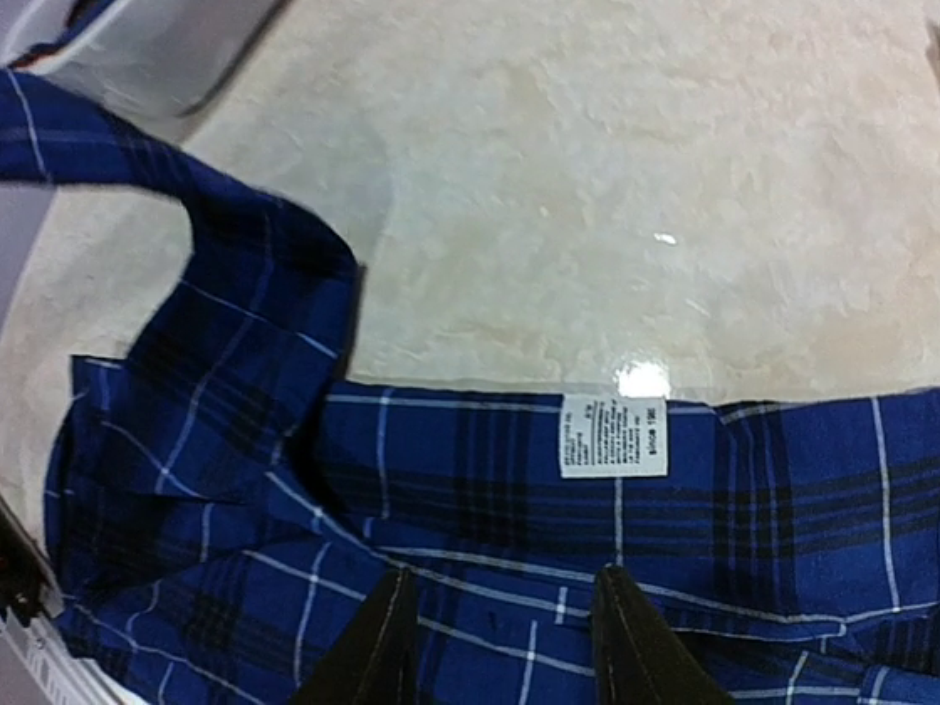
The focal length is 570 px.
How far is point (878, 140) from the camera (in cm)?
27.6
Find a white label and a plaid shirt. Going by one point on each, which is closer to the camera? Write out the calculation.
White label: pixel (615, 437), depth ≈ 25.1 cm
Plaid shirt: pixel (237, 490), depth ≈ 29.4 cm
Depths: 25.1 < 29.4
Closer: white label
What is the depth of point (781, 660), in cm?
19.6
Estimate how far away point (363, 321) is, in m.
0.342
